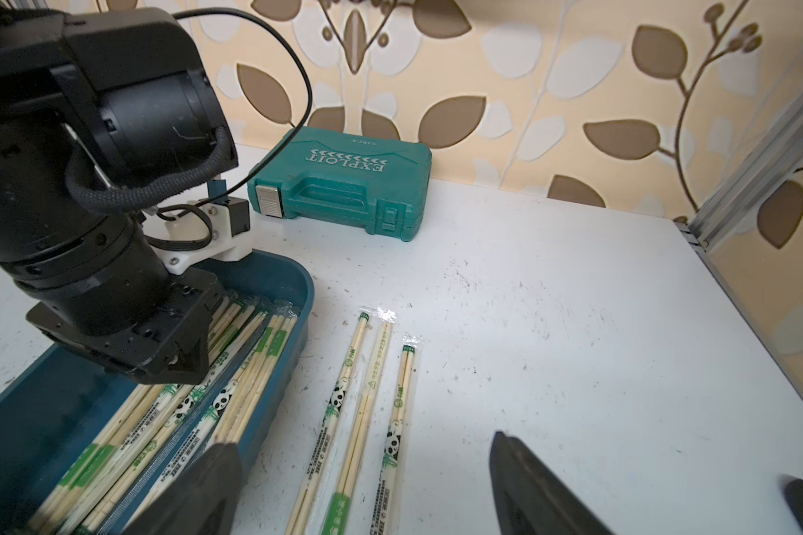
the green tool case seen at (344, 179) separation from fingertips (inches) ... 15.7
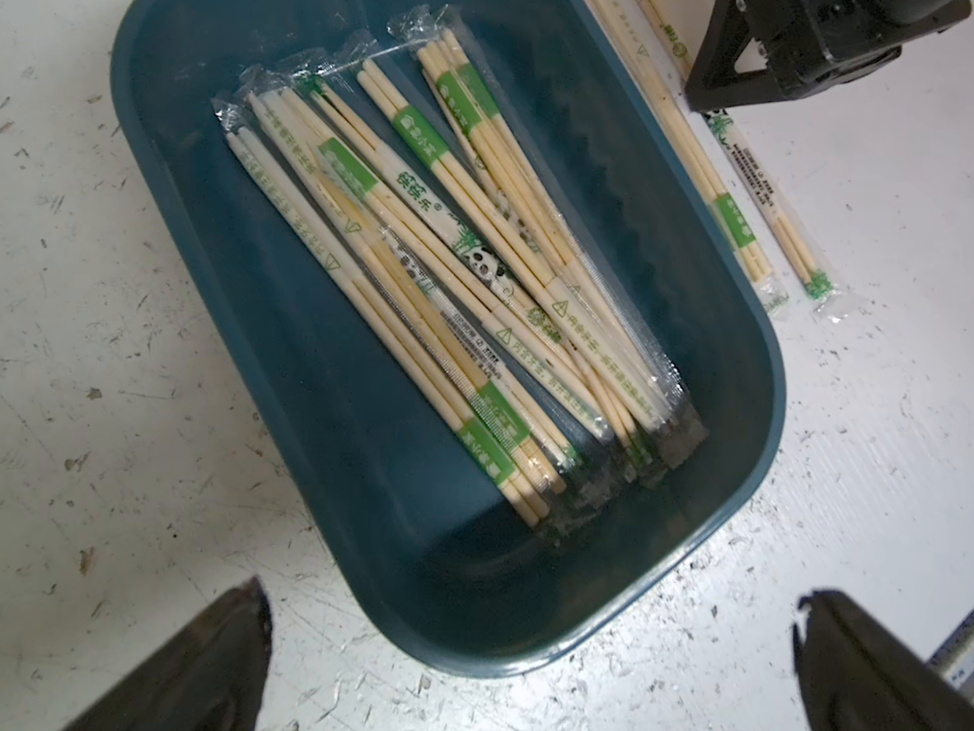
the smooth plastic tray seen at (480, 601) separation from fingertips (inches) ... 4.8
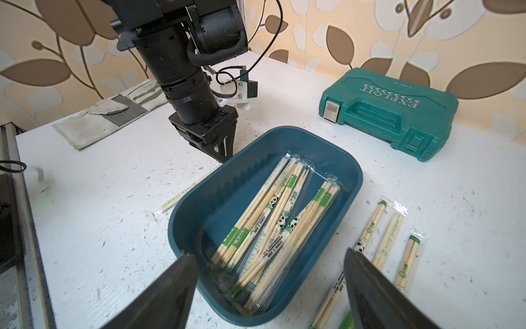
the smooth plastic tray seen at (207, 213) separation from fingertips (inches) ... 8.0
